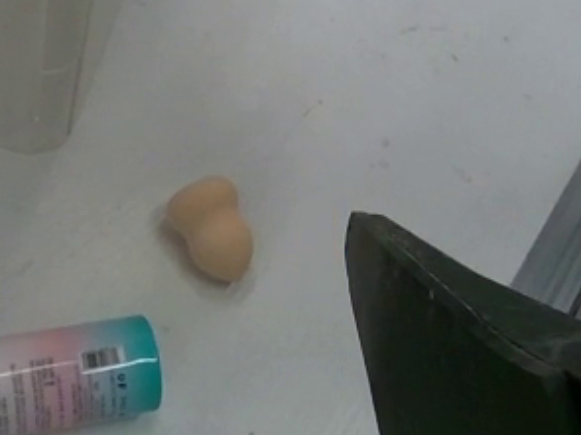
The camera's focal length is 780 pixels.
The range from the camera to the smooth cylindrical tube located at (x=28, y=386) is 32.1cm.
The distance of the smooth cylindrical tube located at (x=28, y=386) from the loose sponge located at (x=213, y=227) is about 12.5cm.
The range from the camera to the spot at pixel (x=333, y=144) is 48.6cm.
Of the spot at pixel (x=499, y=241) and the loose sponge located at (x=213, y=227), the camera is closer to the loose sponge located at (x=213, y=227).
